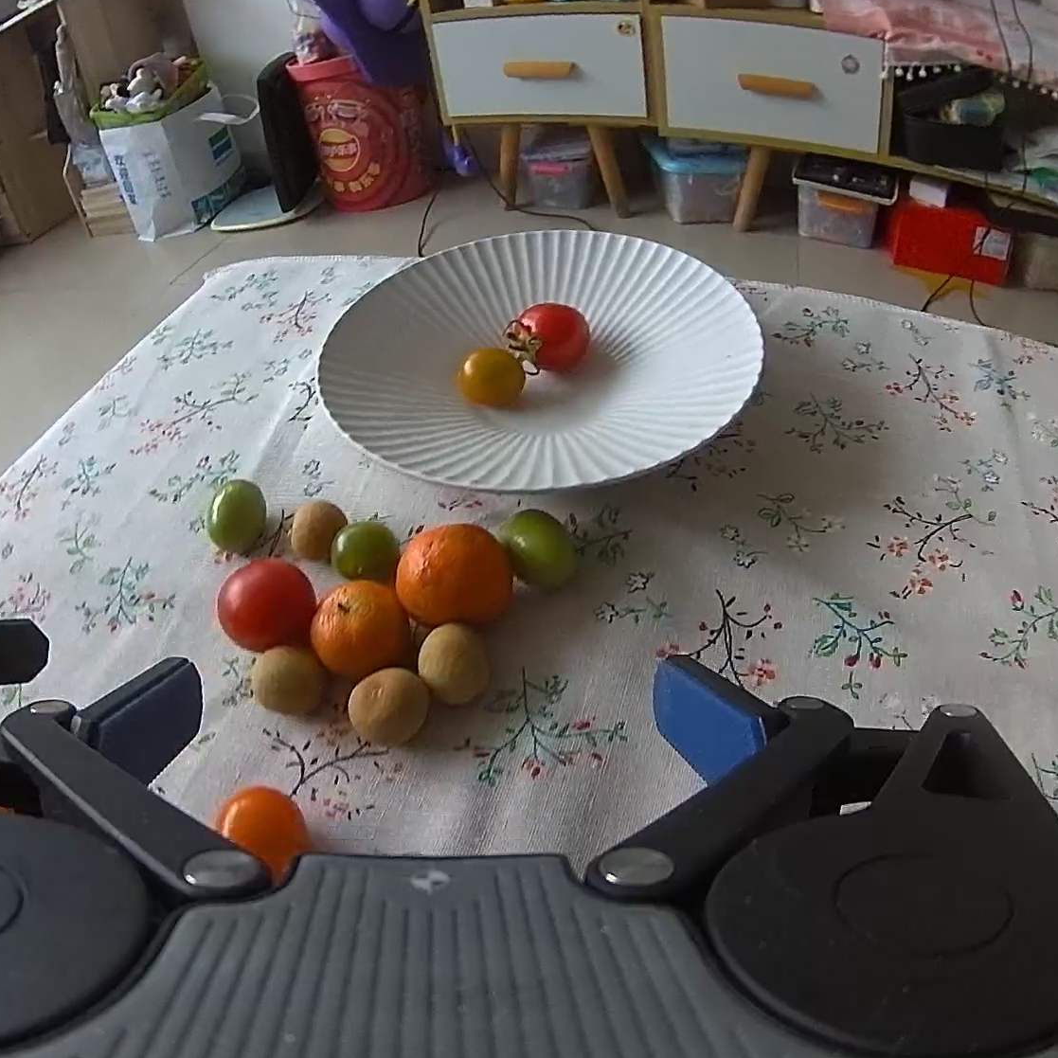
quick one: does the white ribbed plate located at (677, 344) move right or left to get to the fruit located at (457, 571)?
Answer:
left
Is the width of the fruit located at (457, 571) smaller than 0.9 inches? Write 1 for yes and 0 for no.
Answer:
0
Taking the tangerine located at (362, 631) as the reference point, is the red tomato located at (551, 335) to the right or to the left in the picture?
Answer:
right
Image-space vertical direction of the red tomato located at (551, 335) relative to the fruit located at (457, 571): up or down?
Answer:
up
